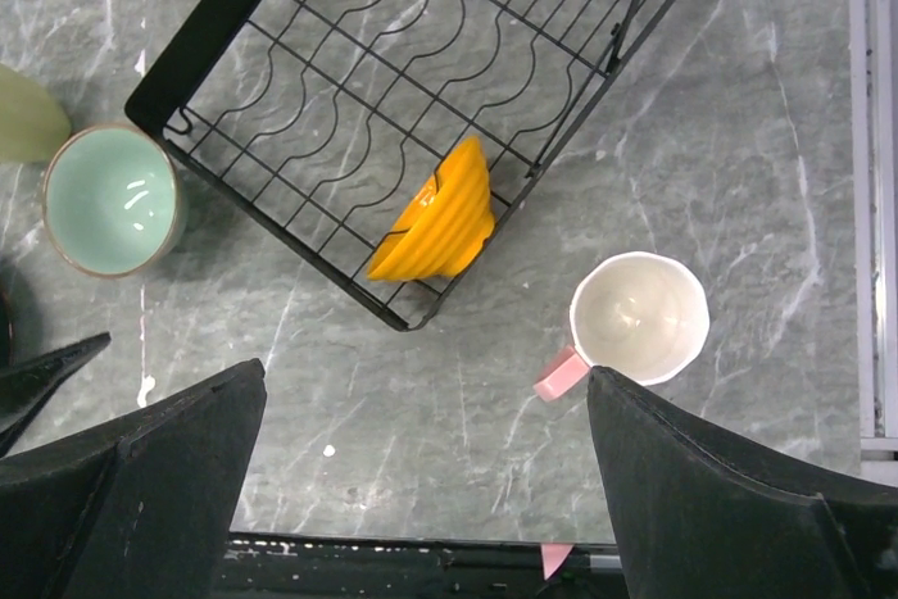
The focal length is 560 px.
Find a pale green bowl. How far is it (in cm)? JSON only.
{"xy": [114, 205], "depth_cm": 47.1}
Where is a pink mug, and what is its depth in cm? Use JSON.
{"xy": [639, 311], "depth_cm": 40.7}
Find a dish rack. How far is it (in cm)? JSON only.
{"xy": [311, 99], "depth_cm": 48.3}
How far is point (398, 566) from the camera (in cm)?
46.6
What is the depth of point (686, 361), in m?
0.336
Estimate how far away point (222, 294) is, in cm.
48.9
